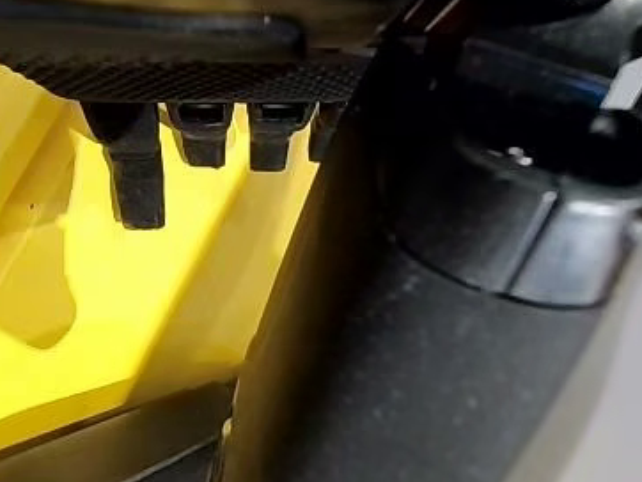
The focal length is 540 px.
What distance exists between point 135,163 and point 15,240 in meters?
0.04

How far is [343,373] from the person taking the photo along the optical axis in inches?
2.49

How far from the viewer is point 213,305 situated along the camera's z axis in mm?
238

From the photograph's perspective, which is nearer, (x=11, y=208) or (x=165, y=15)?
(x=165, y=15)

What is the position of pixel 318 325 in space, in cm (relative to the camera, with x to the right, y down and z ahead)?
(0.0, 1.0, 6.4)

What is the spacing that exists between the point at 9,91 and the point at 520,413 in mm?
132

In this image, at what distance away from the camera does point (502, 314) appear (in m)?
0.06

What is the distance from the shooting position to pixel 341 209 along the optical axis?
61 mm

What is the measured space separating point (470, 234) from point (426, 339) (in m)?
0.01

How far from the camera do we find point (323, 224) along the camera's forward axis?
0.210 feet

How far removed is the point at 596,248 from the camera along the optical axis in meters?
0.05

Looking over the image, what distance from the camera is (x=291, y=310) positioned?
0.07 metres

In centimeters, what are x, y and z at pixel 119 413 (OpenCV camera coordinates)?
(-7.8, 6.7, 20.4)

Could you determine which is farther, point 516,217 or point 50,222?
point 50,222

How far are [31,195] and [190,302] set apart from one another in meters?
0.10

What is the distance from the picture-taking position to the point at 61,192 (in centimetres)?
14.5

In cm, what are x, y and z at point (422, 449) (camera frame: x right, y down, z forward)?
(1.1, 2.4, 6.6)

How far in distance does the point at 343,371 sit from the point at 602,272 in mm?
28

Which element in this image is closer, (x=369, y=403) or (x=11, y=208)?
(x=369, y=403)

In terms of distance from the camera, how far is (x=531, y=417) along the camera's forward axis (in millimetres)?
65
